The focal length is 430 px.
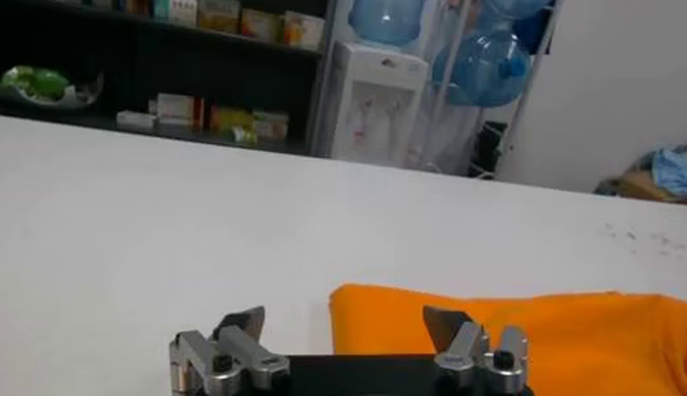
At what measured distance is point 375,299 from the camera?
318 mm

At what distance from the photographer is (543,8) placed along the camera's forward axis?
1573 millimetres

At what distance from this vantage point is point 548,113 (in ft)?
7.002

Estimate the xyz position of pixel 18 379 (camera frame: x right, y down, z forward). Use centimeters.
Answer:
(-17.1, 9.5, 21.2)

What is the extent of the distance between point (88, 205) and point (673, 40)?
258.2 centimetres

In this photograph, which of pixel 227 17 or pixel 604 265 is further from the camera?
pixel 227 17

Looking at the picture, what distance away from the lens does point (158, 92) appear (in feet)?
5.730

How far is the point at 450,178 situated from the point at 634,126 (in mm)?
2118

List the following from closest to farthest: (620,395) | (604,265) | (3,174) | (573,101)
(620,395) → (3,174) → (604,265) → (573,101)

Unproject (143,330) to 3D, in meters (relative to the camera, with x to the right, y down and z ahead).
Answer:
(-0.126, 0.083, 0.260)

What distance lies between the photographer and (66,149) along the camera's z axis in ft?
1.540

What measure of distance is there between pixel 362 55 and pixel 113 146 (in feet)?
3.620

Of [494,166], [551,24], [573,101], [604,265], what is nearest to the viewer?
[604,265]

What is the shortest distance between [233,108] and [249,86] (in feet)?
0.382

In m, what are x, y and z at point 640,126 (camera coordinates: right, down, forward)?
(1.533, -0.366, 2.250)

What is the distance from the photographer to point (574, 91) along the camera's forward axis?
82.98 inches

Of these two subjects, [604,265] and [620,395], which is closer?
[620,395]

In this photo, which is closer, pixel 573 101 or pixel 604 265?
pixel 604 265

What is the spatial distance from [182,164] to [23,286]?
0.805 feet

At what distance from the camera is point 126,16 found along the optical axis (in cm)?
142.0

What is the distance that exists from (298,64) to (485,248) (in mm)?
1507

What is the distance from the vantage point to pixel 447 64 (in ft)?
5.240

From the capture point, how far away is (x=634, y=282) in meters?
0.456
